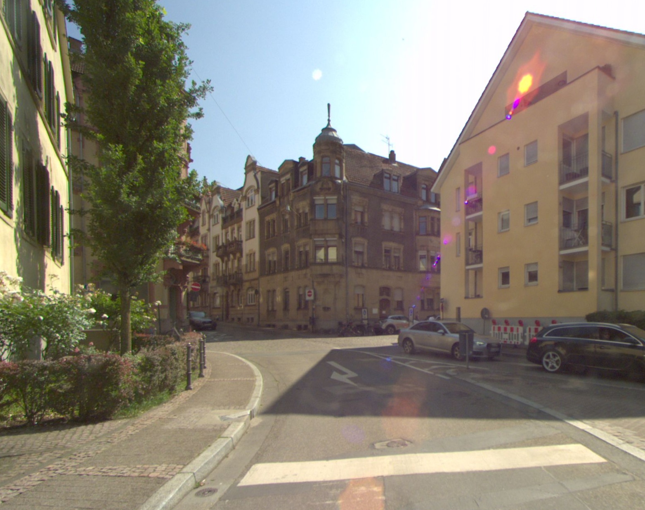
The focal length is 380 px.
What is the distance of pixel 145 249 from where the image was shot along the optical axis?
10827mm

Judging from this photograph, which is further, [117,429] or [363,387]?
[363,387]

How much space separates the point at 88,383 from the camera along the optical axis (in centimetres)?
554

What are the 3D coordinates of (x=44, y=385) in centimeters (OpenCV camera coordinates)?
(-338, 169, 535)

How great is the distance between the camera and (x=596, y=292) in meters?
12.7

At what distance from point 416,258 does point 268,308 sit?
1507cm

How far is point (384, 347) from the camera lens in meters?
18.8

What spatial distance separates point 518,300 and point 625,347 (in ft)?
29.6

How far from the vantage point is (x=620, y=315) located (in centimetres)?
1144

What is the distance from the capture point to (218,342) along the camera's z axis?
23.6m

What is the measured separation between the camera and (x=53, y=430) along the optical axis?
5.47m

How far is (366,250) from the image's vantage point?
3197 centimetres

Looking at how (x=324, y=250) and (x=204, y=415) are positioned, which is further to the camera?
(x=324, y=250)

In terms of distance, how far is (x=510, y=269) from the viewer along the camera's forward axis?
54.9ft

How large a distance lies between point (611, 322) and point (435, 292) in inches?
917

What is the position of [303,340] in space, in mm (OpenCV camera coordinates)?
(-1022, 5285, 23567)

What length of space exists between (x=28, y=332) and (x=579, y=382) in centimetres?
1077

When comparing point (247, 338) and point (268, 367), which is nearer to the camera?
point (268, 367)

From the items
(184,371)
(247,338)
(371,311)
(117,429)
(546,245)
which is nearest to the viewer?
(117,429)

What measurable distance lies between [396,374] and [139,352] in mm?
8082

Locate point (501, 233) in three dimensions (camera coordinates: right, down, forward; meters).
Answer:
(8.89, -1.19, 17.76)

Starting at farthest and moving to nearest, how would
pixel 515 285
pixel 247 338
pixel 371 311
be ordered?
pixel 371 311 → pixel 247 338 → pixel 515 285

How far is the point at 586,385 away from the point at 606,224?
9523mm
